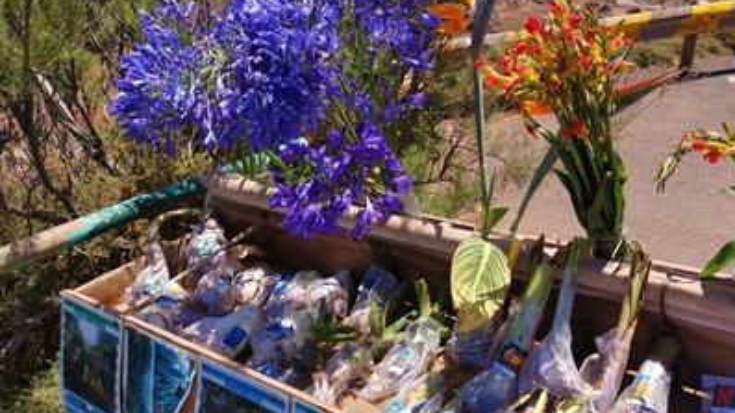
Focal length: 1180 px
### Would the green flower stem at (482, 154) go between two walls 0.025 meters apart? (yes/no)
yes

### Where along the depth axis is the plastic wrapped package at (558, 343), counting from the camera? Report lengths in m. Roughly is fine.
Estimated at 1.7 meters.

